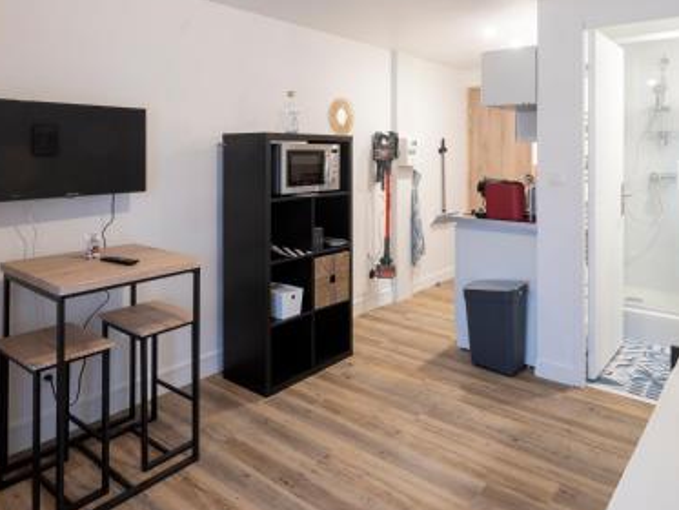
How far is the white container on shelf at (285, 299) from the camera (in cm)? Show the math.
Edge pixels: (282, 283), (282, 320)
Actual span ≈ 22.1 cm
Apparent span = 320 - 283 = 37 px
Focal length ≈ 530 px
Distance = focal length · actual span / apparent span = 530 · 22.1 / 37 = 316.6 cm
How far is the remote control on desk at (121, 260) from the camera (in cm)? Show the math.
Edge pixels: (100, 258), (138, 263)
Actual span ≈ 17.0 cm
Apparent span = √((138 - 100)² + (263 - 258)²) = 38 px
Distance = focal length · actual span / apparent span = 530 · 17.0 / 38 = 237.1 cm
